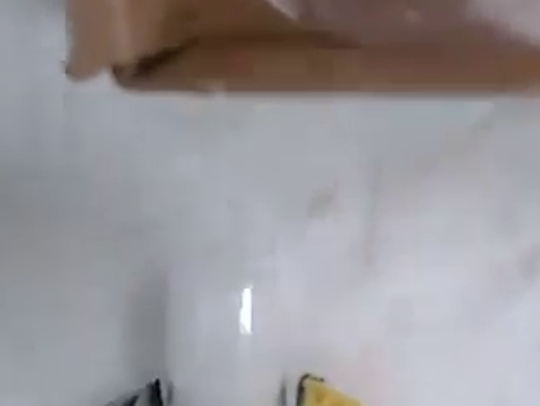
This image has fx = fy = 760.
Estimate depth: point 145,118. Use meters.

Approximately 0.117m

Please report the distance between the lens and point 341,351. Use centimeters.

Approximately 12.9cm

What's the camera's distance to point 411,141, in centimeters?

Approximately 12.0cm

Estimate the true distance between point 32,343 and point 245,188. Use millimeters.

Approximately 45mm

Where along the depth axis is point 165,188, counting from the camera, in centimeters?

Approximately 12.0cm

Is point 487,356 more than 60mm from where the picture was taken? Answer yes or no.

Yes

